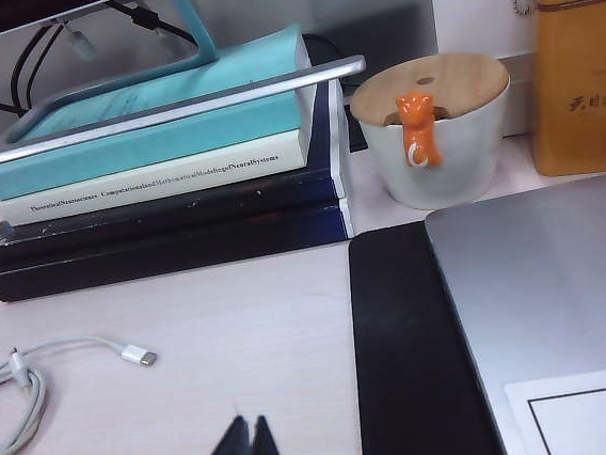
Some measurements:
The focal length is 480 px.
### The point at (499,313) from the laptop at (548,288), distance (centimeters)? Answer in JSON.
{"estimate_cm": 2.8}

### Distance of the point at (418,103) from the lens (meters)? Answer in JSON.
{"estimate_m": 0.281}

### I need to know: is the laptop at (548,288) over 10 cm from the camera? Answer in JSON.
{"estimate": true}

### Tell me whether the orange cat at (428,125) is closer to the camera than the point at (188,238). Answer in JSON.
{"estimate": true}

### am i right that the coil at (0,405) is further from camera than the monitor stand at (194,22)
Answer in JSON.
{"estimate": false}

